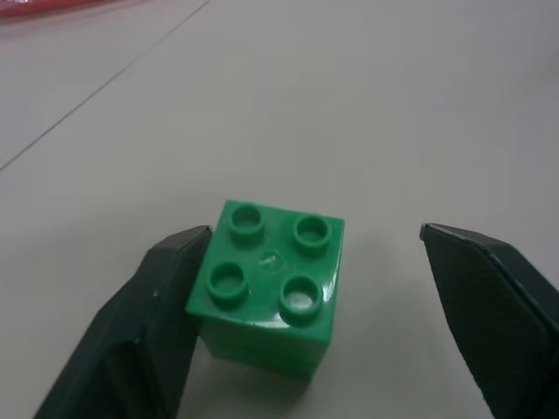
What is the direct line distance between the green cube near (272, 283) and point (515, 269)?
Roughly 4.8 cm

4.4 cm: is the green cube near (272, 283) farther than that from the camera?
Yes

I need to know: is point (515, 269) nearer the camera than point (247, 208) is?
Yes

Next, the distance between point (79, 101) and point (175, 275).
Roughly 14.5 cm

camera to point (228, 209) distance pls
Roughly 8.9 cm

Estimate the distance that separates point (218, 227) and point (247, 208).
Roughly 0.9 cm

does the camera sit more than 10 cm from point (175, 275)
No

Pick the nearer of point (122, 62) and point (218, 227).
Point (218, 227)

